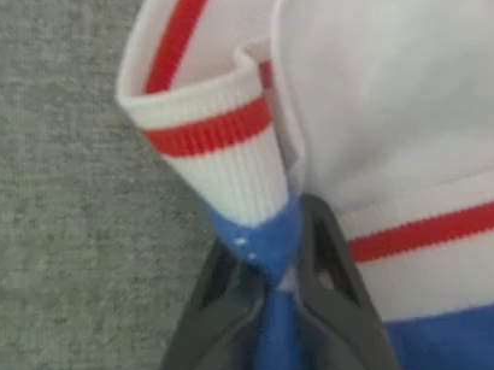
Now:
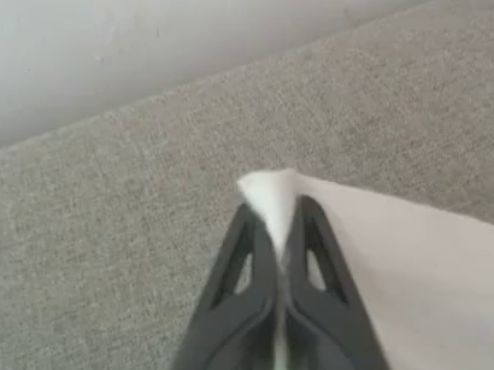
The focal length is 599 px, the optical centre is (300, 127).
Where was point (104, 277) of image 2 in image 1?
out of view
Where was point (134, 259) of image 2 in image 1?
out of view
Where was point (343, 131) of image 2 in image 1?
out of view
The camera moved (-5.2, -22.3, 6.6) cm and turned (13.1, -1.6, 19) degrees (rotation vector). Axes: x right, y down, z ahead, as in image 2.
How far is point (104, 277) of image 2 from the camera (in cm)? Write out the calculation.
In image 1: out of view, so can't triangulate
Depth ≈ 18.1 cm
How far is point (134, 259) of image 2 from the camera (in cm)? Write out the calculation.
In image 1: out of view, so can't triangulate
Depth ≈ 18.4 cm
